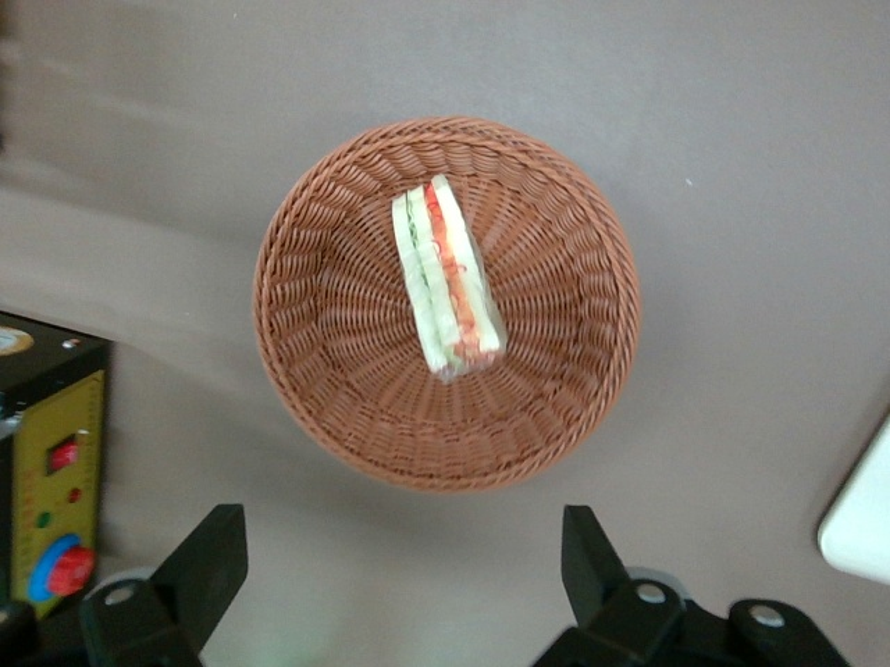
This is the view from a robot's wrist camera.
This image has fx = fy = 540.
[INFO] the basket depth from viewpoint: 46 centimeters
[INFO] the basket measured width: 29 centimeters
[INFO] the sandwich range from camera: 36 centimeters
